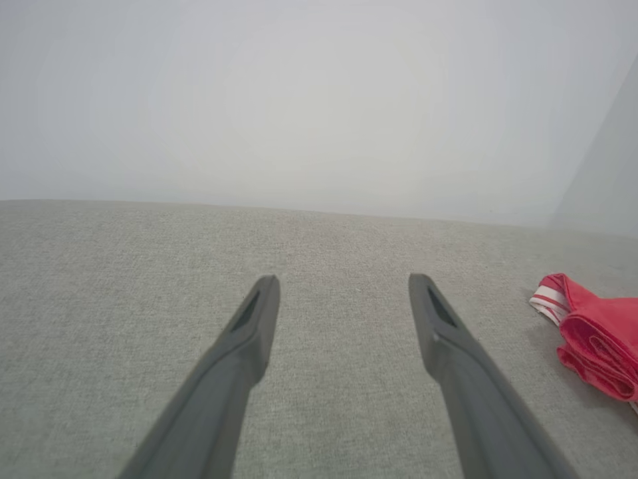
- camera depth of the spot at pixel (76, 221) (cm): 34.6
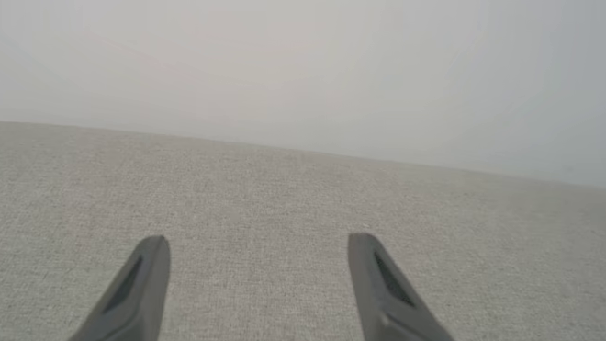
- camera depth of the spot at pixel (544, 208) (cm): 44.5
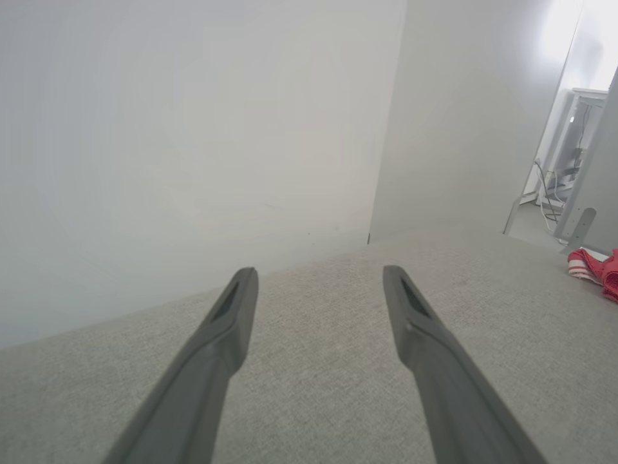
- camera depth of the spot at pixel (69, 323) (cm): 38.9
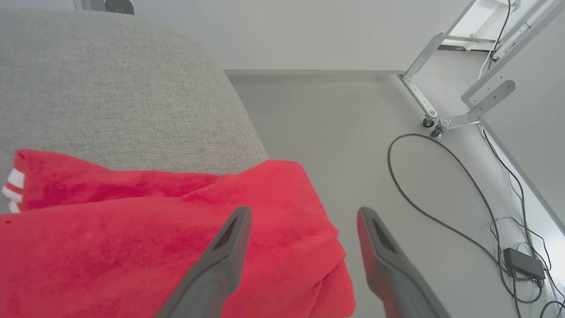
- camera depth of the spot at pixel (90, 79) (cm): 24.3
